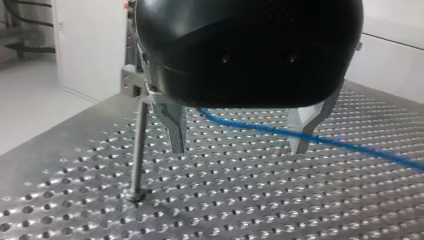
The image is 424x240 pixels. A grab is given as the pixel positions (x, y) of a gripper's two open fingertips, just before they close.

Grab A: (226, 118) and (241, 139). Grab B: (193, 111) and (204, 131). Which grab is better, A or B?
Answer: A

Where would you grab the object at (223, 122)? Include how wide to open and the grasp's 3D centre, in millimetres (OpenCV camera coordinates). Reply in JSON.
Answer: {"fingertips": [[228, 139], [232, 117]], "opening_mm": 56, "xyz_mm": [20, -2, 405]}

